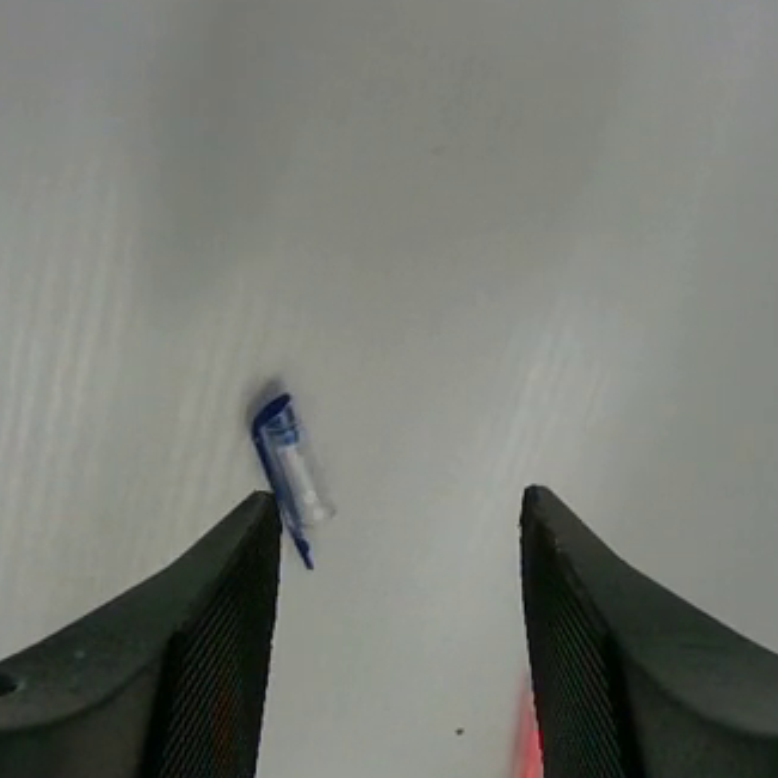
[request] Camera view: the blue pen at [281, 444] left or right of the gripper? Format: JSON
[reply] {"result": "left"}
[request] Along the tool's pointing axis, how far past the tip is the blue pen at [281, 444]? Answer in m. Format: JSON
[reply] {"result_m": 0.061}
